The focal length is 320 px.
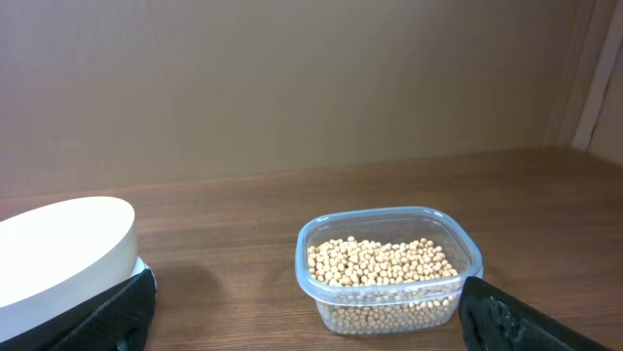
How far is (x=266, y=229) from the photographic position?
45.6cm

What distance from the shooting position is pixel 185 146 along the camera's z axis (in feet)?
1.988

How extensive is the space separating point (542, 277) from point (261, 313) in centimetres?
29.9

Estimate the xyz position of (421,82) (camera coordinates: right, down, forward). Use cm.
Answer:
(20.5, -16.8, 57.1)

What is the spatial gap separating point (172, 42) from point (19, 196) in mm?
461

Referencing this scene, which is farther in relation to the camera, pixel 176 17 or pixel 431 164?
pixel 431 164

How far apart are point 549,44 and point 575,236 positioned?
0.361 m

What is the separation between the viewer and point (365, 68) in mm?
557

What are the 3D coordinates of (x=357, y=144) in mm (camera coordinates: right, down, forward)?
(97, -59, 619)

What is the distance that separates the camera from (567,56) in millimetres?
561

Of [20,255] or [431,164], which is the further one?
[431,164]

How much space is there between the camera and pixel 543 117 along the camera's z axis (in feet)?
1.998

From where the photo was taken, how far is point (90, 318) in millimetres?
67

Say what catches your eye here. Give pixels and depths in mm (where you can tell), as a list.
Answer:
- beans [380, 263]: 304 mm
- clear tub [389, 219]

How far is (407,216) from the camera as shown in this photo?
33.9cm

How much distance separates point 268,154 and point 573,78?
58.8 centimetres

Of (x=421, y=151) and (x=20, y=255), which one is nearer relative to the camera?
(x=20, y=255)

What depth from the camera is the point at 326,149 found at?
0.620 meters
